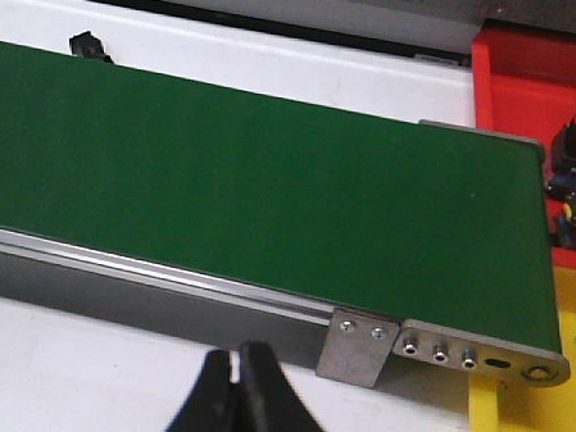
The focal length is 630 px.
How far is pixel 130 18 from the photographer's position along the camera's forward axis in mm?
574

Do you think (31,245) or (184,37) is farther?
(184,37)

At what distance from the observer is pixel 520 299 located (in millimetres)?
331

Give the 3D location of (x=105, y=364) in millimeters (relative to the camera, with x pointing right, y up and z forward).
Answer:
(-104, -85, 353)

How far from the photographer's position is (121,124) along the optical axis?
0.380 m

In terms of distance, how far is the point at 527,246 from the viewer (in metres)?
0.355

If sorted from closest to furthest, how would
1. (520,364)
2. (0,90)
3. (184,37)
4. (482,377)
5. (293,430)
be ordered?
(293,430)
(520,364)
(482,377)
(0,90)
(184,37)

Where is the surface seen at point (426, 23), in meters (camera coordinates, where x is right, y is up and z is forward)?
(0.117, 0.163, 0.554)

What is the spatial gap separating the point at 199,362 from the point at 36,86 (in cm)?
20.2

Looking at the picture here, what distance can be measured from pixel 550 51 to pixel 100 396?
0.447 metres

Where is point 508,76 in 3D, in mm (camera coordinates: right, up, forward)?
(190, 121, 571)

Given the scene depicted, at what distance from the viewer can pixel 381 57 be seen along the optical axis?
57.6cm

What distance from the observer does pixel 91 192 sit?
343mm

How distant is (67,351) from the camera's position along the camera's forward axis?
13.97 inches

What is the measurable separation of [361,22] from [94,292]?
350 millimetres

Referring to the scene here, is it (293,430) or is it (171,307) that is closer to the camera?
(293,430)

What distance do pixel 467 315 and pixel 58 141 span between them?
0.808 feet

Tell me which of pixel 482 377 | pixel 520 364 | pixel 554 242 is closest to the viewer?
pixel 520 364

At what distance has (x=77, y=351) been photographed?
1.167 feet

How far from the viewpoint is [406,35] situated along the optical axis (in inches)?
22.45

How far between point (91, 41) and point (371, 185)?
294 mm

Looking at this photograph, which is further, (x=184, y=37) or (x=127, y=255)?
(x=184, y=37)

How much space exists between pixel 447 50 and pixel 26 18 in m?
0.377
